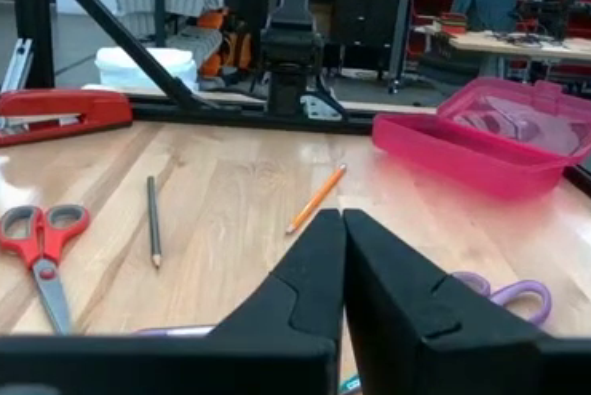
Q: Judging by the camera view, is the dark pencil seen at 152,207 farther away than 1000 mm from the gripper's fingertips, straight-line?
1. No 2. Yes
A: 1
Q: Based on this photo, does the scissors seen at 35,240 appear right of the end effector?
1. No 2. Yes
A: 1
Q: Hey, if I want the gripper to keep clear of the scissors seen at 35,240, should it head down or up in the picture?
1. down 2. up
A: 2
